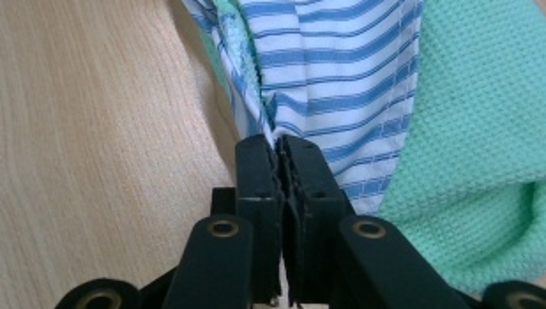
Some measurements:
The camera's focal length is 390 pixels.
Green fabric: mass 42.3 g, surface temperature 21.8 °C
> Distance of the spot at (522, 90) from the lens? Tell me briefly.
Maybe 0.14 meters.
> which one is more distant the striped cloth at (336, 18) or the spot at (73, 285)
Tell me briefly.
The striped cloth at (336, 18) is further away.
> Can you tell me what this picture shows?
A black gripper is at a piece of blue-and-white striped fabric, next to textured mint-green fabric, on a light wood-grain surface.
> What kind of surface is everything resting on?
A light wood-grain surface
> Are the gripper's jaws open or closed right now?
The gripper's jaws look closed, or very nearly so.
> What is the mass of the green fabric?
The green fabric has a mass of 42.3 g.
> The spot at (380, 76) — depth? Tell me briefly.
The depth is 0.13 meters.
> Camera-to-spot at (463, 161) range? Tell me briefly.
It's about 0.13 meters away.
